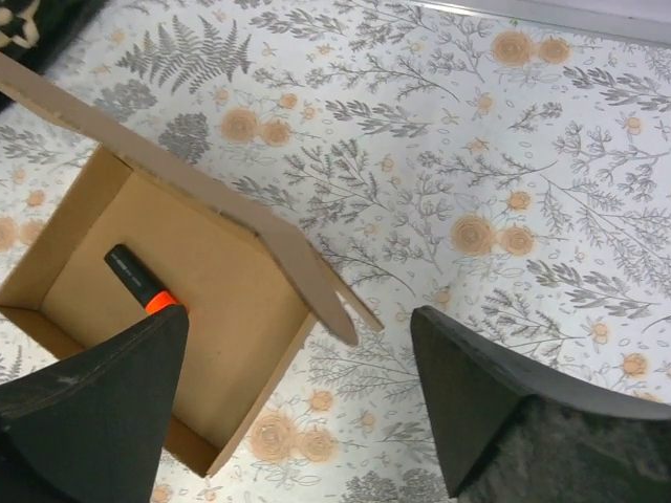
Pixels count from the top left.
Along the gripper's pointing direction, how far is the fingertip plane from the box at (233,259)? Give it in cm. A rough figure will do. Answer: 21 cm
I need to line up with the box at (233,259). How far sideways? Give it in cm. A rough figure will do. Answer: 7 cm to the left
